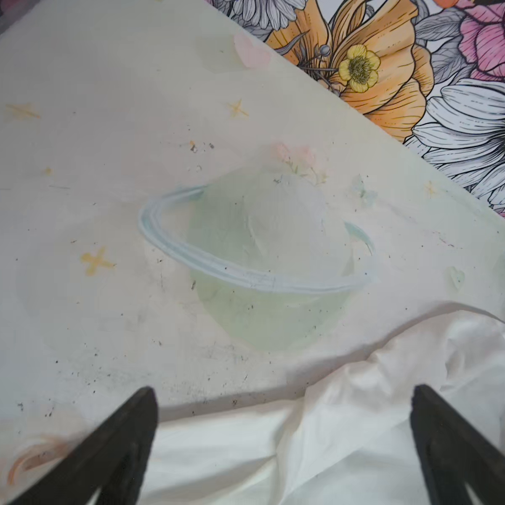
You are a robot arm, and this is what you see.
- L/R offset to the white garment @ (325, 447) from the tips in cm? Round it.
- 4 cm to the right
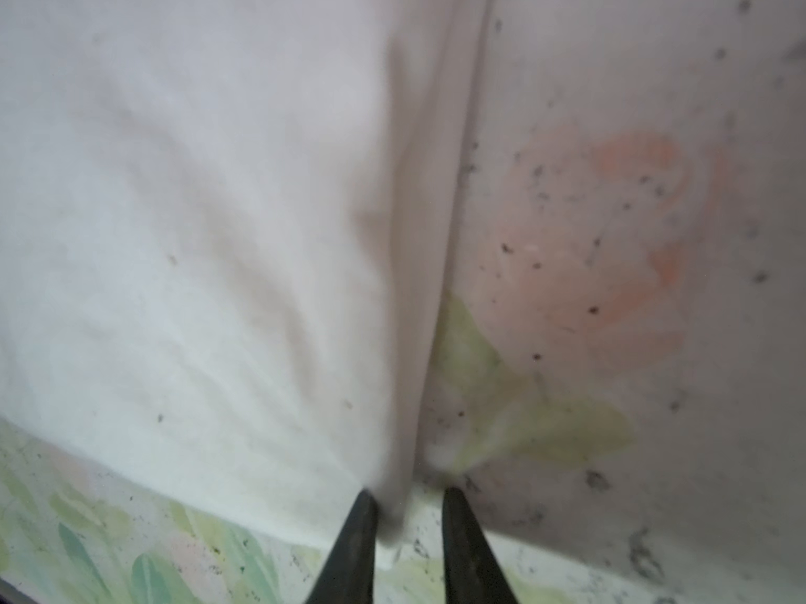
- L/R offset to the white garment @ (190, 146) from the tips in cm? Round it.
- 4 cm to the left
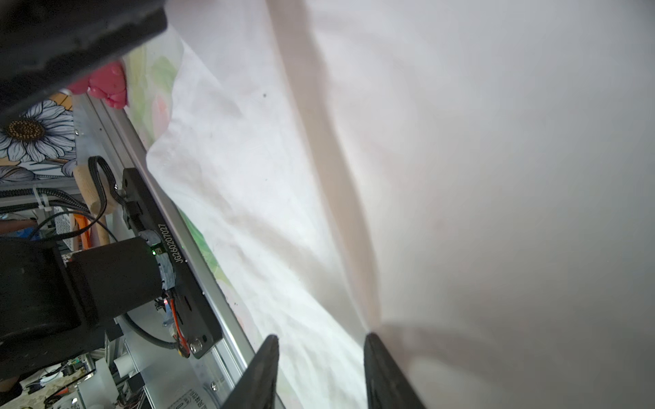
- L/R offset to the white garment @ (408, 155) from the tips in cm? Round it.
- 3 cm to the right
